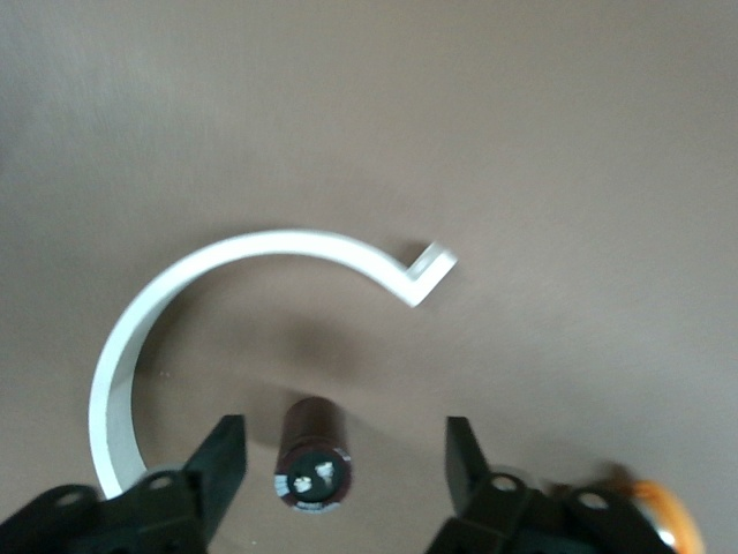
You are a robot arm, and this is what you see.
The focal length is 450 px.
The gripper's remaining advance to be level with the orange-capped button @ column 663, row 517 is 4 cm.
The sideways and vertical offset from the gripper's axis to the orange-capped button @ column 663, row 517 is 14 cm right and 5 cm down.
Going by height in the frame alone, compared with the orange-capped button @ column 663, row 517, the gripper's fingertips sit higher.
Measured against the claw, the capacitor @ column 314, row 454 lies left.
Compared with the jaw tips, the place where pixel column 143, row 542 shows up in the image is lower.
